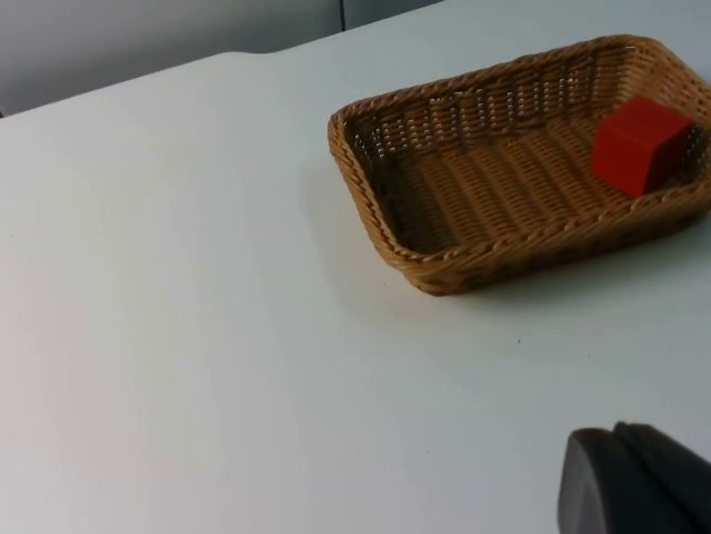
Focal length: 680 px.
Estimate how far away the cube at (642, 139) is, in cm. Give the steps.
Real size ≈ 7.3 cm
Opposite edges: (619, 188), (659, 104)
Apparent size = √((659 − 619)² + (188 − 104)²) = 93 px
Distance = focal length × real size ÷ apparent size = 680 × 7.3 ÷ 93 = 53.4 cm
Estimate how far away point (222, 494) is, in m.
0.420
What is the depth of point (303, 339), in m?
0.493
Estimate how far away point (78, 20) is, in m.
0.707
